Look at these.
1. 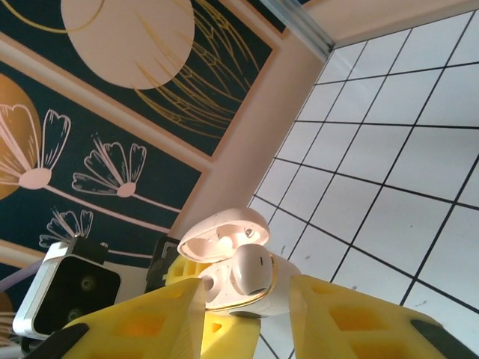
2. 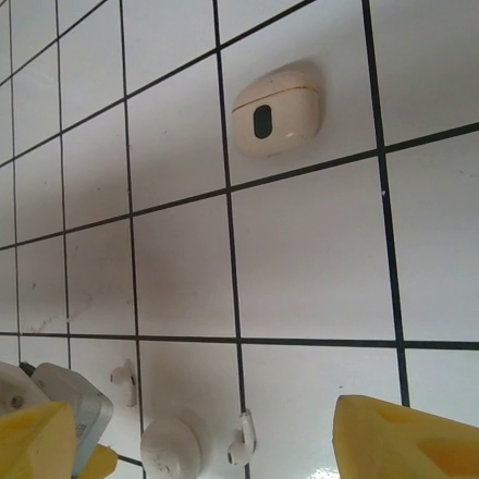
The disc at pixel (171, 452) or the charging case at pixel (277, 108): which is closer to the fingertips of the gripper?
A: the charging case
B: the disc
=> A: the charging case
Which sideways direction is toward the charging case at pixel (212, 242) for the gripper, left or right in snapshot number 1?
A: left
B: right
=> A: left
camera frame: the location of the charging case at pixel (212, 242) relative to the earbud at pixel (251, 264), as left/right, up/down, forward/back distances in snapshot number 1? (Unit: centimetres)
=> 1.9cm left, 0.3cm up, 2.8cm forward
